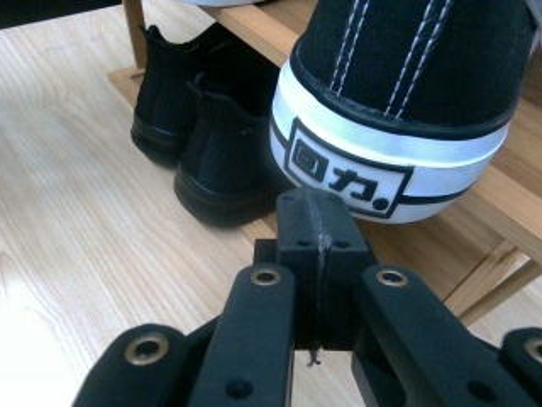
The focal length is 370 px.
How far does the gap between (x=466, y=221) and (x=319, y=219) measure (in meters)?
0.339

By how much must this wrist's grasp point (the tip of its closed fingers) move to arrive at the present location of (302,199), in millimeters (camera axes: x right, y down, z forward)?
(1, -8, 2)

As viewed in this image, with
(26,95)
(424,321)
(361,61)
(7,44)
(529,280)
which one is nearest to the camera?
(424,321)

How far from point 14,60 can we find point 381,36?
0.528m

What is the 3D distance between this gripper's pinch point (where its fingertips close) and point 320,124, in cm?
3.9

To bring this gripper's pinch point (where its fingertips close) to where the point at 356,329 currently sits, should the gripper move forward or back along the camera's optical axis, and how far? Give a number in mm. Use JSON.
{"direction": "back", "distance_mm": 32}

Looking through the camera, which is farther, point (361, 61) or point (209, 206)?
point (209, 206)

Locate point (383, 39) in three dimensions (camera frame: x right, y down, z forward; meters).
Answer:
(0.035, -0.050, 0.113)

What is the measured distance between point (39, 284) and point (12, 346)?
4.9cm

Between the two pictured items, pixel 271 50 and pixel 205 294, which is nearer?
pixel 271 50

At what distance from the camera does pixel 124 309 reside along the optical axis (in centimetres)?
28.8

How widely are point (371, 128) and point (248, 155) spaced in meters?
0.178

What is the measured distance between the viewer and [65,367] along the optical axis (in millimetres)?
258

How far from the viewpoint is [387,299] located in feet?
0.219

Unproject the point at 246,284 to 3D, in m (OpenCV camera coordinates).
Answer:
(-0.005, 0.016, 0.072)

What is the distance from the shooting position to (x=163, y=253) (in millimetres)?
322

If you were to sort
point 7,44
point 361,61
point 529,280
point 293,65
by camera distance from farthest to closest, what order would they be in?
point 7,44 → point 529,280 → point 293,65 → point 361,61

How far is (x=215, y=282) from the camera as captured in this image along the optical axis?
12.23 inches

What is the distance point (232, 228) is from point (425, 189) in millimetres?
238

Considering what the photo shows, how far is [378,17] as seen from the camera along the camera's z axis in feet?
0.364

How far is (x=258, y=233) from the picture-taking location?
0.336 m

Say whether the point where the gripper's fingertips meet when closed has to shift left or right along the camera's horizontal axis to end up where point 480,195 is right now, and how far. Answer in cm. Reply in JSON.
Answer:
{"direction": "right", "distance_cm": 7.4}

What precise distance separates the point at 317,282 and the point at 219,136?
0.213 m

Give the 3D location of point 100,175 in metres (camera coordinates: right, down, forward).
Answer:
(-0.171, -0.028, 0.369)

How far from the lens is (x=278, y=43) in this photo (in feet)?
0.639

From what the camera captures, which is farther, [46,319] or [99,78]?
[99,78]

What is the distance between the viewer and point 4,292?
287 millimetres
